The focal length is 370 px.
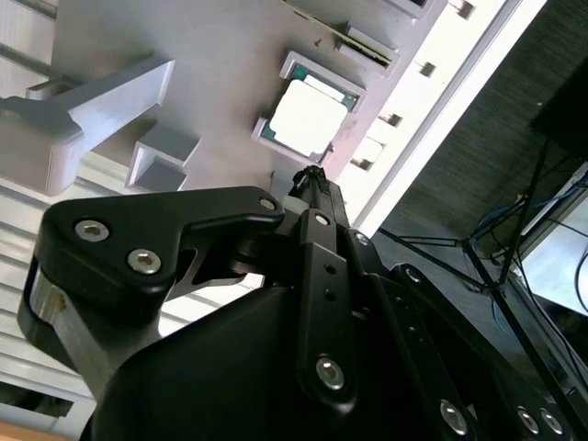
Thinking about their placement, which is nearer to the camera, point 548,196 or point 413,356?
point 413,356

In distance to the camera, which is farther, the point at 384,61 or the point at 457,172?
the point at 457,172

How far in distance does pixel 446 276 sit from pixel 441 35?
133.3 cm

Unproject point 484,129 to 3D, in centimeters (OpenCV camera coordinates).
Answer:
(58.7, -27.1, 110.6)

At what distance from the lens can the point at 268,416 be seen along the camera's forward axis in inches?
2.39

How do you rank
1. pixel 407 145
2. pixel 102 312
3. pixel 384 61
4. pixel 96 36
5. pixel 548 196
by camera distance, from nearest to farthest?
pixel 102 312 < pixel 384 61 < pixel 96 36 < pixel 407 145 < pixel 548 196

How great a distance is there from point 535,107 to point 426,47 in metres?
1.059

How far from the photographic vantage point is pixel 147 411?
53 mm

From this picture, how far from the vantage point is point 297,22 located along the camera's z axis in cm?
22.9

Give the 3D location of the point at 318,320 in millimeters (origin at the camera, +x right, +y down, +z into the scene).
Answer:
(5, 22, 77)

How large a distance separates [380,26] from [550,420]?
22.1cm

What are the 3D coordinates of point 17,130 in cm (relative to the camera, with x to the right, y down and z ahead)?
(-9.6, -3.0, 12.6)

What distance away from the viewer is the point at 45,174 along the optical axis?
13.5 cm

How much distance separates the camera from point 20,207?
0.316 meters

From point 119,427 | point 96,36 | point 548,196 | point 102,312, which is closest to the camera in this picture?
point 119,427

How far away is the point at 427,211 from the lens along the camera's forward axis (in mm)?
1270

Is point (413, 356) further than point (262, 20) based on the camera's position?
No

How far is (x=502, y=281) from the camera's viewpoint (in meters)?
0.974

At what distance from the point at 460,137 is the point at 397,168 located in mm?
966

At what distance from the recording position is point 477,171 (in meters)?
1.182

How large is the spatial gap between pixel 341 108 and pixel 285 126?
3.9cm

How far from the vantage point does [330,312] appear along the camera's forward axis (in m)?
0.081
